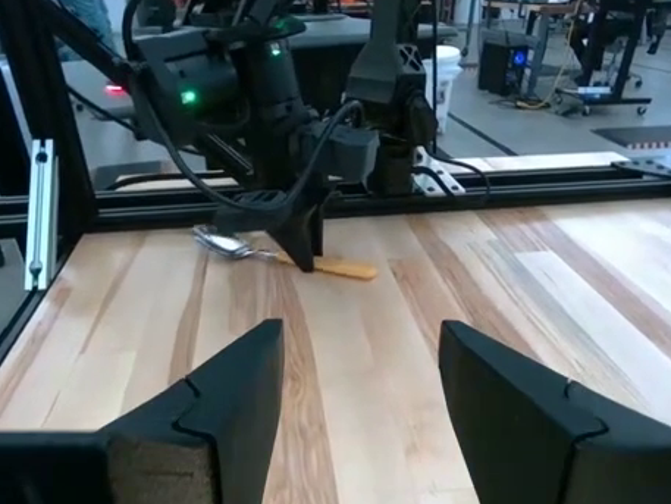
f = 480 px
[request] What's the distance from my viewpoint to the spot at x=125, y=328? Report lengths in centimetres.
[reply] 38 cm
[request] farther from camera: the spot at x=552, y=200 than the spot at x=521, y=262? Write 1 for yes and 0 for no.
[reply] 1
[request] Report the depth value at the spot at x=254, y=363. Report lengths in centimetres.
[reply] 8 cm
